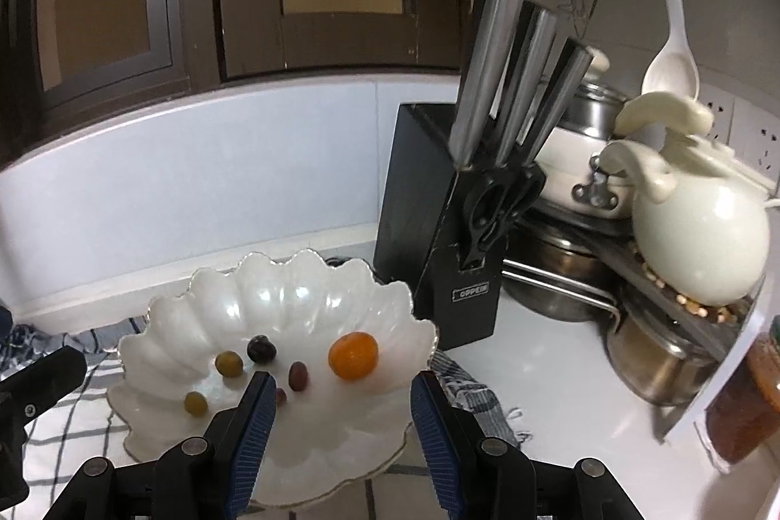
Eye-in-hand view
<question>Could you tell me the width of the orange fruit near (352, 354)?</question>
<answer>Approx. 4.7 centimeters.</answer>
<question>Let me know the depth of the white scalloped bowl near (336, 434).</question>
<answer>Approx. 27.2 centimeters.</answer>
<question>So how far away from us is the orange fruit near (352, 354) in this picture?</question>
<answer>Approx. 30.4 centimeters.</answer>
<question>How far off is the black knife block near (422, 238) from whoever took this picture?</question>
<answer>Approx. 30.2 centimeters.</answer>
